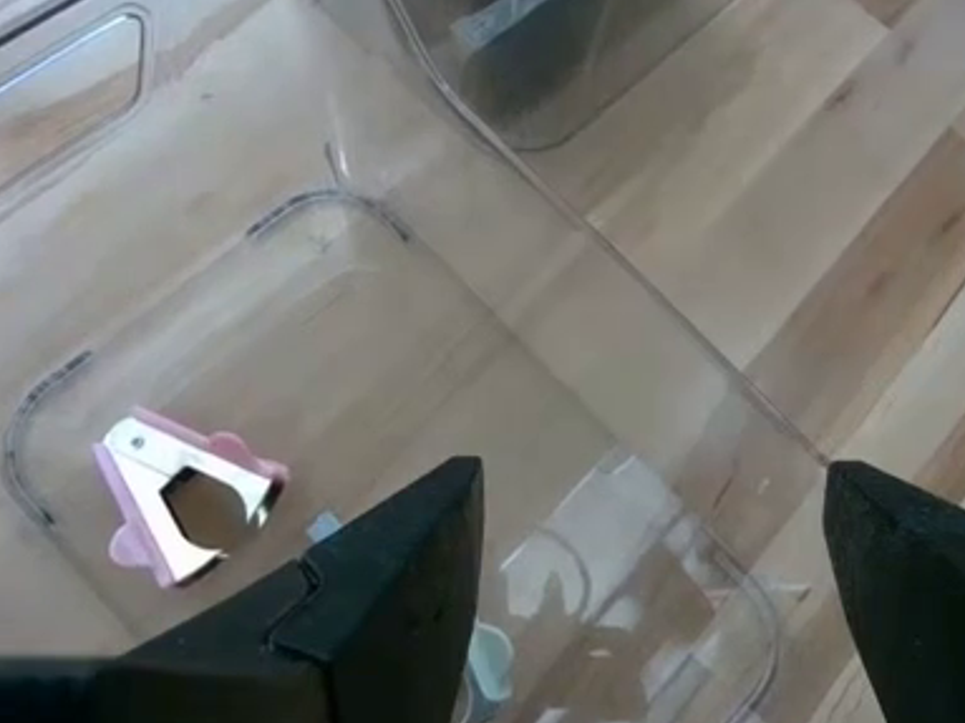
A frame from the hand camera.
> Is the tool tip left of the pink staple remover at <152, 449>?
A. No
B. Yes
A.
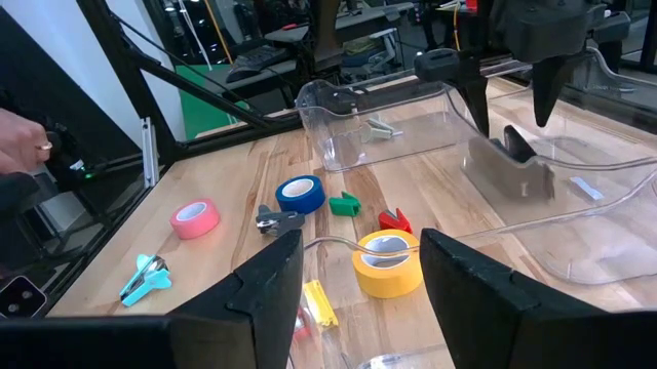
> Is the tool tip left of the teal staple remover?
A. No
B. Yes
A.
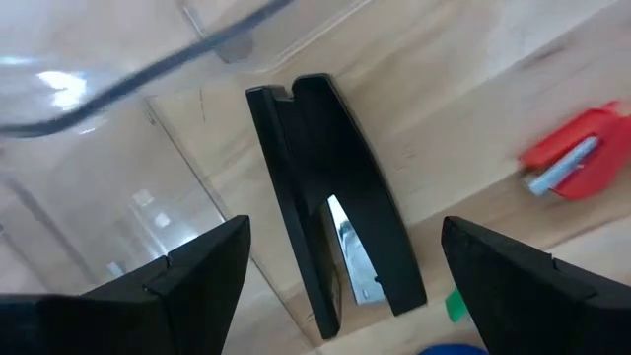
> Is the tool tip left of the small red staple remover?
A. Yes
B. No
A.
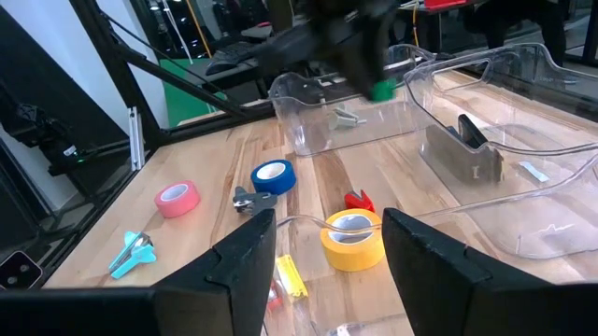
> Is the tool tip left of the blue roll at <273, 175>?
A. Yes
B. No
B.
